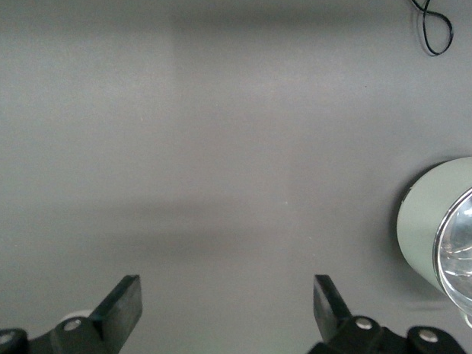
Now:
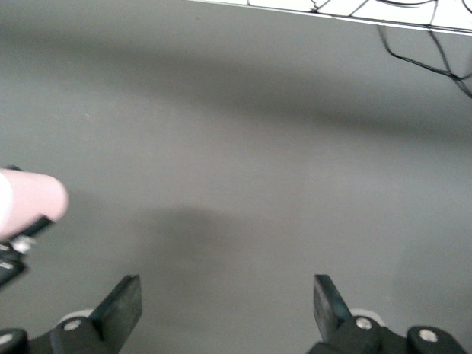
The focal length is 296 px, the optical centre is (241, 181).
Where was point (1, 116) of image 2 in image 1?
out of view
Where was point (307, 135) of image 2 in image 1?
[166, 44]
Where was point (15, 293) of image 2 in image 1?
out of view
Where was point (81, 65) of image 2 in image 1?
out of view
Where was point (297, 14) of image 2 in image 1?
out of view
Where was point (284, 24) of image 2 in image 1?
out of view
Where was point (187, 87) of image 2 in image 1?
[23, 13]
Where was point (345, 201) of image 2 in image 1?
[221, 109]
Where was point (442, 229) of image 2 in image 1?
[327, 120]
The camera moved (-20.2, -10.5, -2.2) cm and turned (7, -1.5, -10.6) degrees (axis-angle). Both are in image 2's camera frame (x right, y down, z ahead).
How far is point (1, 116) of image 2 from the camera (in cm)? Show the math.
In image 1: out of view, so can't triangulate
Depth by eye ≈ 59.8 cm
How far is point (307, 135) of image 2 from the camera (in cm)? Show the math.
In image 1: (166, 44)
Lens distortion: small
With the camera's turn undone = (166, 44) rotated by (-7, 1.5, 10.6) degrees = (199, 76)
Shift in x = 199 - 307 = -108 px
Pixels from centre = 199 - 241 = -42 px
Depth = (focal length · move right - pixels from centre · move ahead) / shift = (296 · (-20.2) - (-42) · (-2.2)) / (-108) = (-5979.2 - 92.4) / (-108) = -6071.6 / (-108) = 56.2 cm
